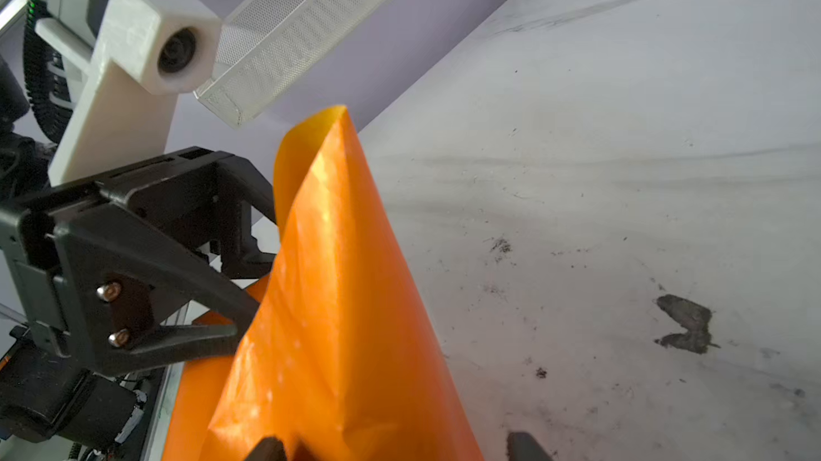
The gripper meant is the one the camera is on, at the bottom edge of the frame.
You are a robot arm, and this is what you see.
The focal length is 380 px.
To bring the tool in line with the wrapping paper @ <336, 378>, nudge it left.
